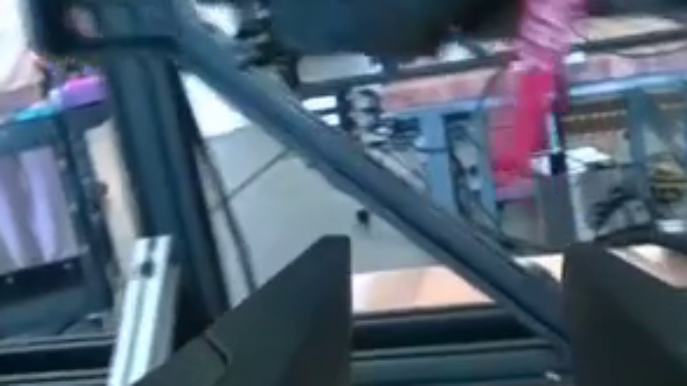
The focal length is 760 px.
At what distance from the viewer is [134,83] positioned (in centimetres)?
41.4

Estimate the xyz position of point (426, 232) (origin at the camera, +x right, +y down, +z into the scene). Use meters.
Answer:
(0.044, 0.020, 0.398)

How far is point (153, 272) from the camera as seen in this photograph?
0.425 metres

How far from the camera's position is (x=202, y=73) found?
1.302ft

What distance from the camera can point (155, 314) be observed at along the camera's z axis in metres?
0.416

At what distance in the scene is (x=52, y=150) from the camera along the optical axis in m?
2.539

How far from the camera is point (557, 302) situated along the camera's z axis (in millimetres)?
394

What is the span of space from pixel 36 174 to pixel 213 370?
270.2cm

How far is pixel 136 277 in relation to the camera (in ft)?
1.406

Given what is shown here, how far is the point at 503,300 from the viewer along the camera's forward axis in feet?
1.312

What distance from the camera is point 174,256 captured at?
0.432 metres

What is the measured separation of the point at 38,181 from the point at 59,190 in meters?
0.080

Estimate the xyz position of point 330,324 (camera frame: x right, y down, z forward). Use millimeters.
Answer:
(-1, 14, 84)

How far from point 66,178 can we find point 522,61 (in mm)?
2572

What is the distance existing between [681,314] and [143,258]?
38.2 centimetres

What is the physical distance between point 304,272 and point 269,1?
4.00 inches

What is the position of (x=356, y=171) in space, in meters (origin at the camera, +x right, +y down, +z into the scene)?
(0.007, -0.011, 0.395)
